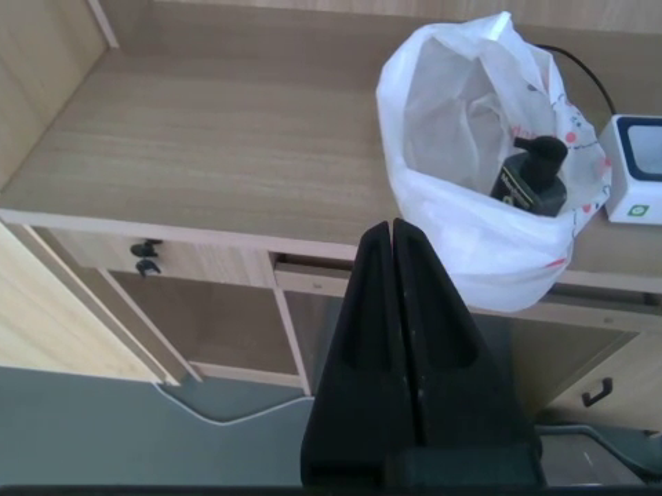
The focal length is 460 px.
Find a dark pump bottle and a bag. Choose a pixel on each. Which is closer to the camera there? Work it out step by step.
Dark pump bottle: pixel (528, 188), depth ≈ 41.8 cm
Bag: pixel (470, 88), depth ≈ 60.2 cm
Depths: 41.8 < 60.2
Closer: dark pump bottle
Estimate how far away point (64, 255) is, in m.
0.64
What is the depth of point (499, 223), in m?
0.40
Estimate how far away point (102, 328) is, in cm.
79.0
